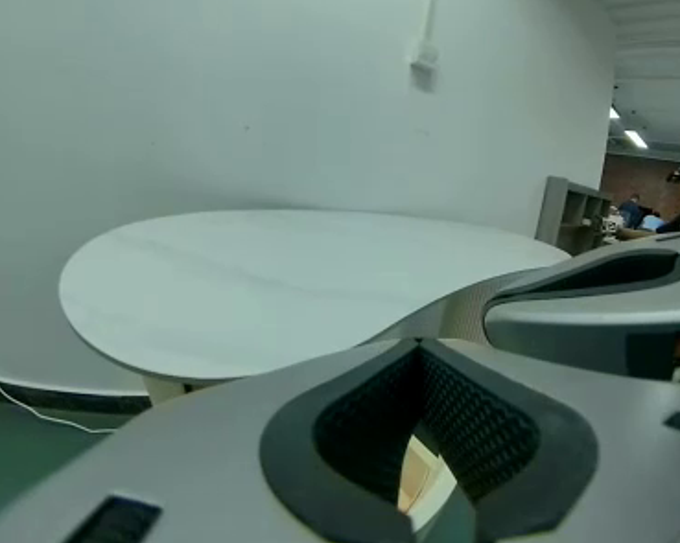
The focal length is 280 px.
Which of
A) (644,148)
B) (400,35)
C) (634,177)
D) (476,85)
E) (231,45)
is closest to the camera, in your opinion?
(231,45)

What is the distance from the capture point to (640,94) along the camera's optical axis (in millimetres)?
1722

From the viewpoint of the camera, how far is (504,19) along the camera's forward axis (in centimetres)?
74.3

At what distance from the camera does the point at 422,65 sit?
0.734 metres

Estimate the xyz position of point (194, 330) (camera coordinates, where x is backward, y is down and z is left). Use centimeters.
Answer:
(-28.4, 6.3, 14.7)

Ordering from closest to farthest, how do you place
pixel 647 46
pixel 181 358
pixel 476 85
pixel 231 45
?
1. pixel 181 358
2. pixel 231 45
3. pixel 476 85
4. pixel 647 46

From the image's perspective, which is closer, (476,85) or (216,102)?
(216,102)

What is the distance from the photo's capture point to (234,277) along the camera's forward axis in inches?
15.83

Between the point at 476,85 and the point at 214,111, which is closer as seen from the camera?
the point at 214,111

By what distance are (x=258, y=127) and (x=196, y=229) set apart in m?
0.350

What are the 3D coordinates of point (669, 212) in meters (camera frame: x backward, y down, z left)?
(-2.807, -0.698, -5.969)

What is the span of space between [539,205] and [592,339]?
5.308 feet

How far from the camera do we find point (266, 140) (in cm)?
73.7

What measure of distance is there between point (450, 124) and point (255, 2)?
78.3 cm

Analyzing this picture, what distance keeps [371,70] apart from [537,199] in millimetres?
1161

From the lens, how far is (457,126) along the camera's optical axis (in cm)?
90.4

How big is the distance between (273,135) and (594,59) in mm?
2167

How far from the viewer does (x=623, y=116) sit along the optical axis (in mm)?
2403

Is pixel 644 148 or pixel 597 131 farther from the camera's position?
pixel 644 148

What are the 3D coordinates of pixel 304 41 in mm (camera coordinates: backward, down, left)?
(-637, -642, 137)

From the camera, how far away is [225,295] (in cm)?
35.6

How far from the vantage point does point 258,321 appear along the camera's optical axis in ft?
1.040

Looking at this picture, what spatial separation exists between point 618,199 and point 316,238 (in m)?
6.277
